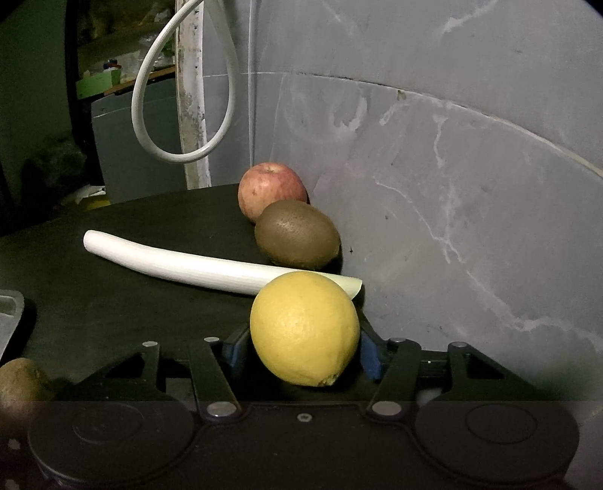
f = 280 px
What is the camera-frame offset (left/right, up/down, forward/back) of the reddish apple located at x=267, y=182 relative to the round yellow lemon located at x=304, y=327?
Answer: Left: 3.3 cm; up: 9.4 cm; forward: 12.9 cm
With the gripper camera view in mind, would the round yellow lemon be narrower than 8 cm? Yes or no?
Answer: Yes
